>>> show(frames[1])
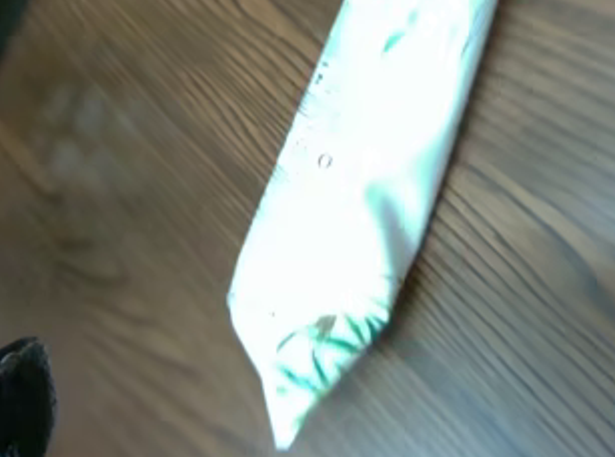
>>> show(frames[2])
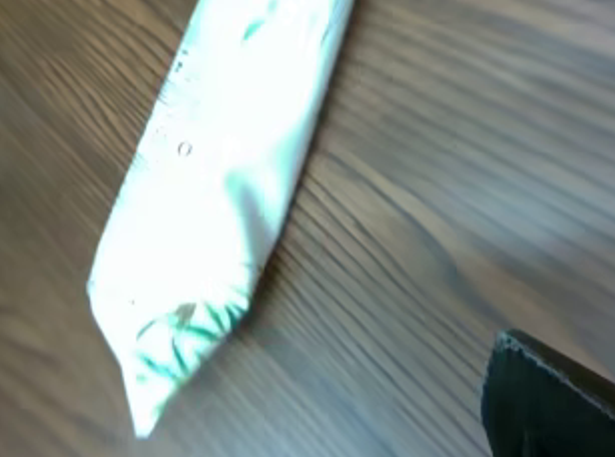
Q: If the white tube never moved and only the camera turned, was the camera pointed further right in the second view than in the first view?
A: yes
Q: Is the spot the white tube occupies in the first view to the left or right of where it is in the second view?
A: right
